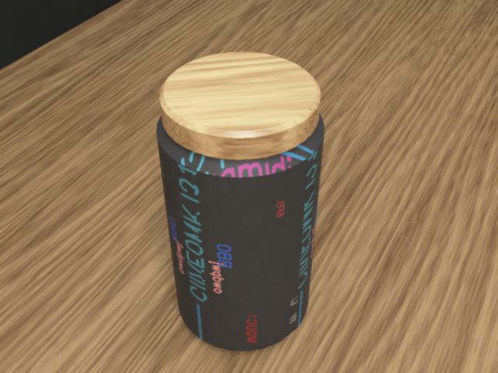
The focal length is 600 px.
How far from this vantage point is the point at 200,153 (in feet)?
0.822

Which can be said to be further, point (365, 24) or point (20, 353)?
point (365, 24)

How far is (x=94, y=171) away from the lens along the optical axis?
46.2cm

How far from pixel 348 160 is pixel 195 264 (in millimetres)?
214

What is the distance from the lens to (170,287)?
37.2cm

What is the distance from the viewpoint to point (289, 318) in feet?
1.072

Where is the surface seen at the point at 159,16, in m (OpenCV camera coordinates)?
(-0.101, -0.193, 0.678)

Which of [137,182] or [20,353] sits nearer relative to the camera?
[20,353]

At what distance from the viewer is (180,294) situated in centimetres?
32.8

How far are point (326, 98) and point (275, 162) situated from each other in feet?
0.997

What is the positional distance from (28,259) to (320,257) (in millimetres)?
192

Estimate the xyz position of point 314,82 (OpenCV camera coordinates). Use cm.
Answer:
(3.0, -4.7, 27.0)

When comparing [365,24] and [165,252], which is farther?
[365,24]

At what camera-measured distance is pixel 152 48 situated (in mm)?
619

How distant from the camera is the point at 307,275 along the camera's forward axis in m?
0.323

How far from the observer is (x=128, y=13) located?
0.685 m

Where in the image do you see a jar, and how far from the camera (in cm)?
(241, 194), 25.6 cm
